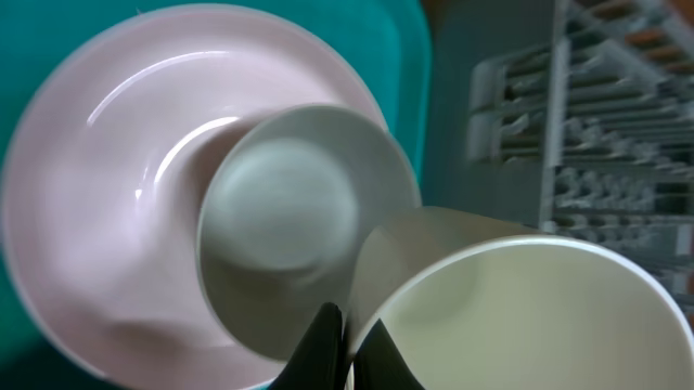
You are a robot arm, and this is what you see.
The surface at column 566, row 362 has a depth from the camera of 11.0 centimeters.
The surface at column 53, row 315 has a depth from the camera of 13.0 centimeters.
The surface at column 180, row 304 has a depth from the camera of 17.2 centimeters.
The surface at column 233, row 21 has a depth from the camera of 16.2 centimeters.
The surface at column 281, row 360 has a depth from the camera of 15.5 centimeters.
The surface at column 168, row 205 has a depth from the camera of 16.6 centimeters.
The surface at column 609, row 86 lies at roughly 27.3 centimeters from the camera.
